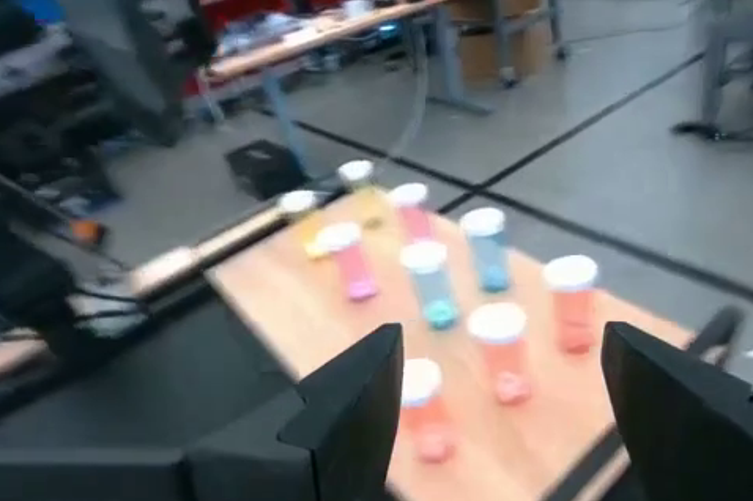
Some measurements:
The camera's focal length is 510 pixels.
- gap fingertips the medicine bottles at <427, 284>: 23.7 cm
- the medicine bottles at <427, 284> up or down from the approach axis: down
